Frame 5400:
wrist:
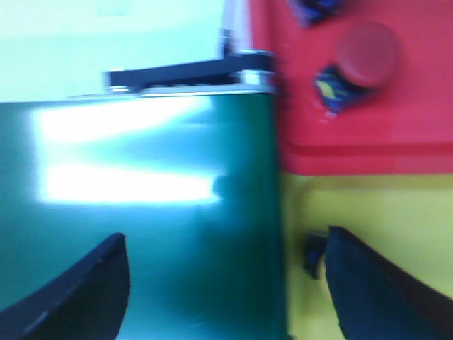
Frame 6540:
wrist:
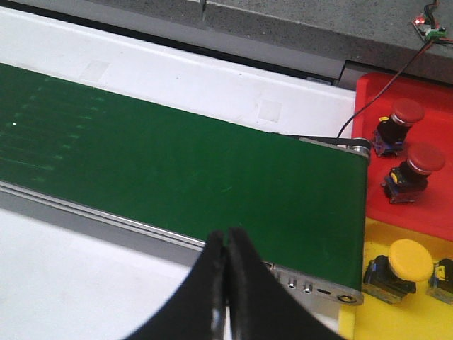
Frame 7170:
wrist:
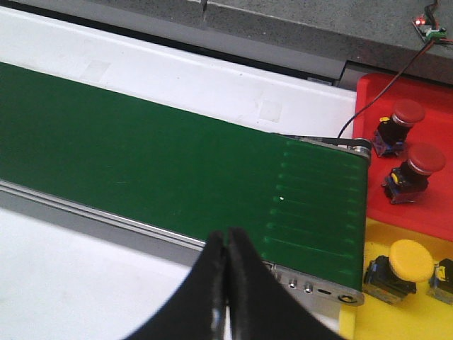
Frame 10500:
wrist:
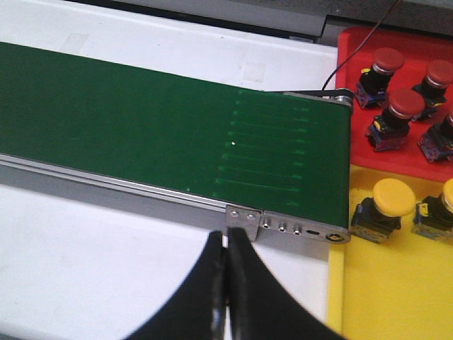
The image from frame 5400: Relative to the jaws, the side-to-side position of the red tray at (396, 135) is 5.2 inches right.
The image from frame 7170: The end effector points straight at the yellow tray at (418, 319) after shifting 7.4 inches right and 7.8 inches down.
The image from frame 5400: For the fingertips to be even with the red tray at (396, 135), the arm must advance 6.7 inches.
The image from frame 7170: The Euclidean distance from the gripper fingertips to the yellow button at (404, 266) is 9.7 inches.
